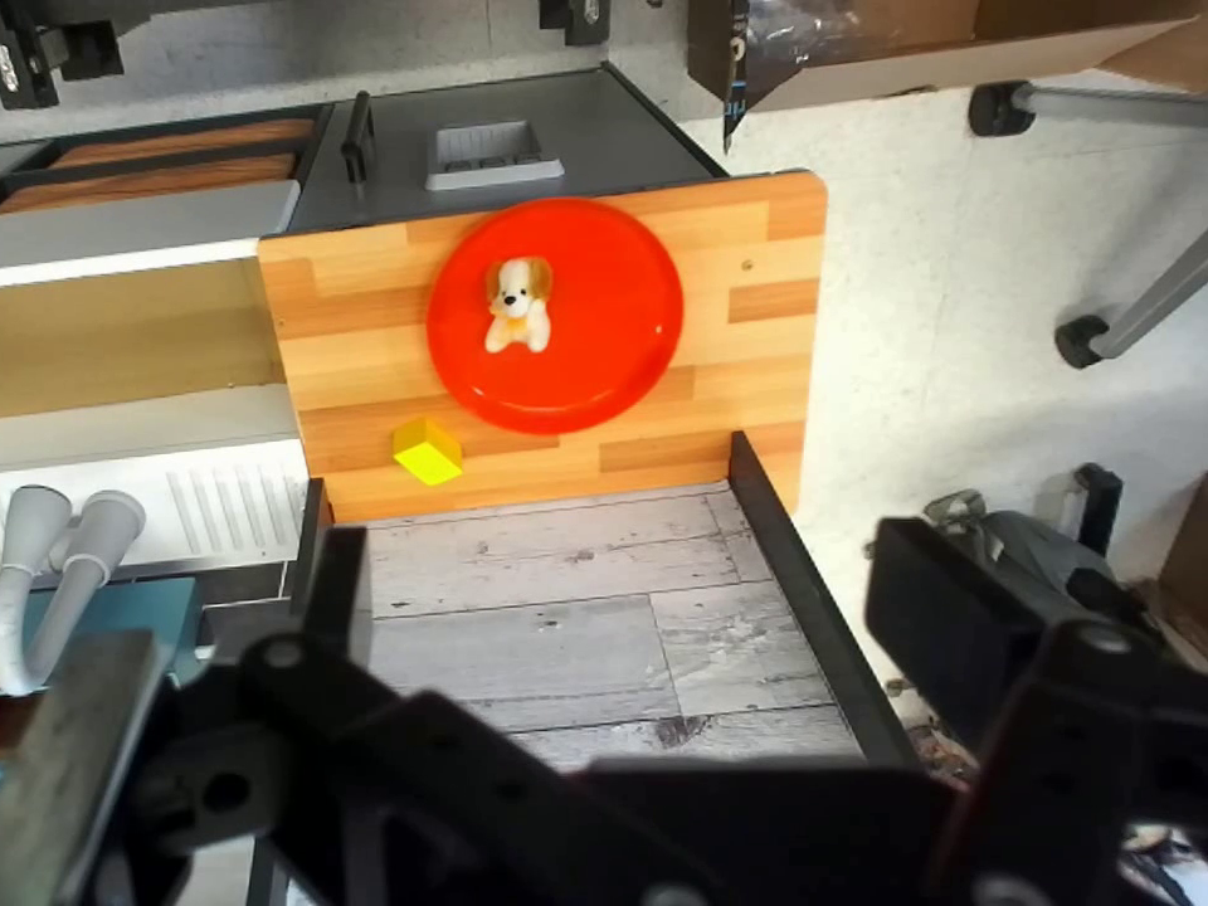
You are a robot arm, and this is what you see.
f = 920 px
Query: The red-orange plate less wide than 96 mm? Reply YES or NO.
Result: NO
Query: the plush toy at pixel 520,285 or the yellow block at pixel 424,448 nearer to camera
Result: The plush toy
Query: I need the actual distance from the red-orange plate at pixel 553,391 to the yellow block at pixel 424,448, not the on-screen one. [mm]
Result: 106 mm
